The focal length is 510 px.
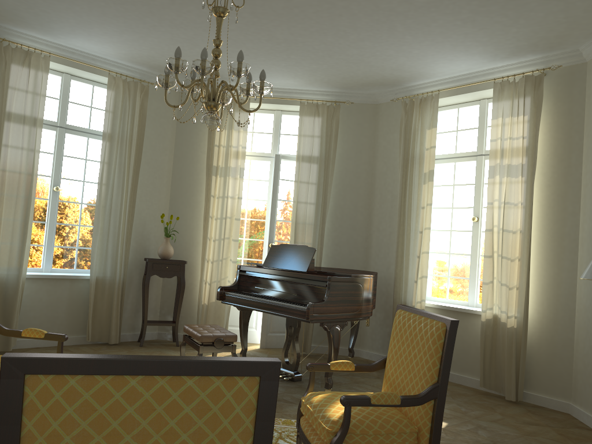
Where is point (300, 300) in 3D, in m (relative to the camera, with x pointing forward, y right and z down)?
(5.08, 0.04, 0.78)

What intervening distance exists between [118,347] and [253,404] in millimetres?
5557

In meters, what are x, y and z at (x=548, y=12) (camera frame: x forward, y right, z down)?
(4.45, 2.19, -1.82)

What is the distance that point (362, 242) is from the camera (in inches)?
278

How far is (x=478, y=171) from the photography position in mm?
6235

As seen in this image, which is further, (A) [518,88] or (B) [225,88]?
(A) [518,88]

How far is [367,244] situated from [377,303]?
0.82 meters

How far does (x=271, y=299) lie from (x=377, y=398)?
2849 millimetres

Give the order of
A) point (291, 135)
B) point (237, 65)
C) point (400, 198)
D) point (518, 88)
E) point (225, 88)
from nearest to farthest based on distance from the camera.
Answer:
point (237, 65)
point (225, 88)
point (518, 88)
point (400, 198)
point (291, 135)

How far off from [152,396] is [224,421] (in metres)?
0.20

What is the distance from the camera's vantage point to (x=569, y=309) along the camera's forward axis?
5.07m

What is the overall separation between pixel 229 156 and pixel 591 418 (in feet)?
16.6

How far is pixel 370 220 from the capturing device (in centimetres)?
704

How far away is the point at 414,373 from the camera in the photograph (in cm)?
276

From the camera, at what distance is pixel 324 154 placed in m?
7.00

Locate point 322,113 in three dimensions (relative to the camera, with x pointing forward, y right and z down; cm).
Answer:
(702, 37, -149)

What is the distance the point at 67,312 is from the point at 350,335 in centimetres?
352

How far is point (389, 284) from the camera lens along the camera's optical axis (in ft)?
22.0

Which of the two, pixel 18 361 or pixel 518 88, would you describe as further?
pixel 518 88

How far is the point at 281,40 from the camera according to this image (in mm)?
5479

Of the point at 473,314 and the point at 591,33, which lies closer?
the point at 591,33

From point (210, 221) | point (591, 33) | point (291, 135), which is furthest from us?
point (291, 135)

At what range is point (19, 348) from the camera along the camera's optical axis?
19.4ft
